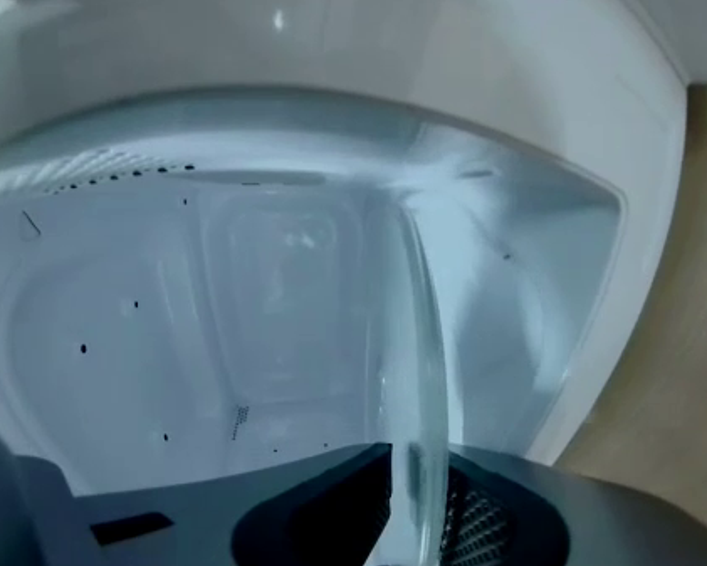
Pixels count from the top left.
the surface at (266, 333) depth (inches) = 10.3
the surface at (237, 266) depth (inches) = 9.4
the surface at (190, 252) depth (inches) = 8.8
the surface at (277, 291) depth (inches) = 9.8
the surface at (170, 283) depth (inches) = 8.4
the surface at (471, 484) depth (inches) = 2.3
